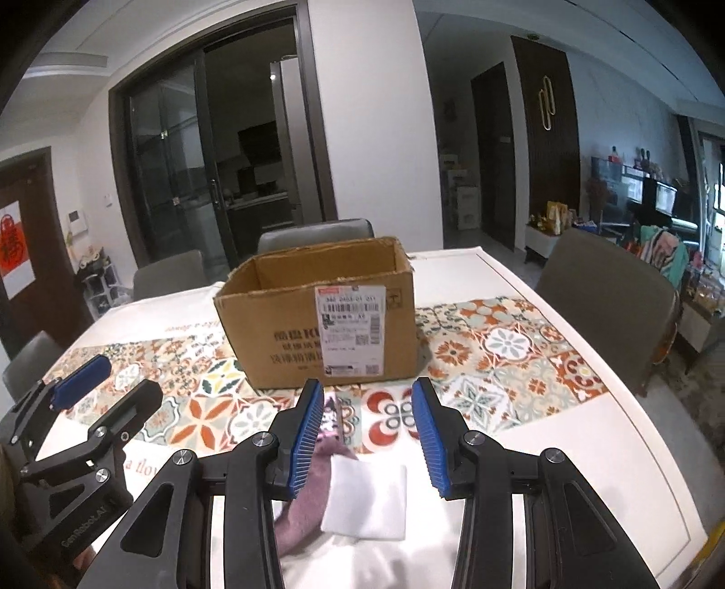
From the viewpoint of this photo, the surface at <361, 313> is 0.30 m away.
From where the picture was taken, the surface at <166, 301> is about 0.73 m away.
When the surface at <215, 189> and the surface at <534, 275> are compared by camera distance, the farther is the surface at <534, 275>.
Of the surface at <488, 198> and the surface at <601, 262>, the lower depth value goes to the surface at <601, 262>.
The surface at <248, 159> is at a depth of 3.02 m.
